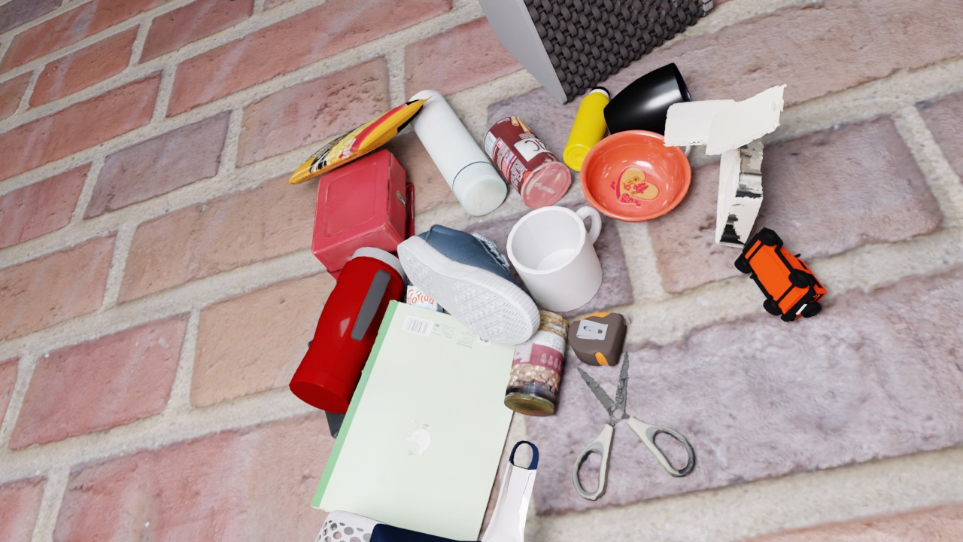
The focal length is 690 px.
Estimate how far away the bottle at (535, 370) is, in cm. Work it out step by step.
Edges: (547, 310), (528, 415)
Actual span ≈ 11.8 cm
Span in pixels = √((547 - 528)² + (415 - 310)²) = 107 px
Depth = focal length · actual span / span in pixels = 690 · 11.8 / 107 = 76.1 cm
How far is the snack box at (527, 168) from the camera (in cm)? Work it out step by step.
Edges: (490, 126), (560, 199)
Actual span ≈ 13.3 cm
Span in pixels = √((560 - 490)² + (199 - 126)²) = 101 px
Depth = focal length · actual span / span in pixels = 690 · 13.3 / 101 = 90.9 cm
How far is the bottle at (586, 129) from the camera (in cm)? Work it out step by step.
Edges: (603, 87), (574, 170)
Actual span ≈ 11.7 cm
Span in pixels = √((603 - 574)² + (170 - 87)²) = 88 px
Depth = focal length · actual span / span in pixels = 690 · 11.7 / 88 = 91.7 cm
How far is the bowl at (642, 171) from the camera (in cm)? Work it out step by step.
Edges: (579, 175), (691, 175)
Actual span ≈ 13.7 cm
Span in pixels = 691 - 579 = 112 px
Depth = focal length · actual span / span in pixels = 690 · 13.7 / 112 = 84.4 cm
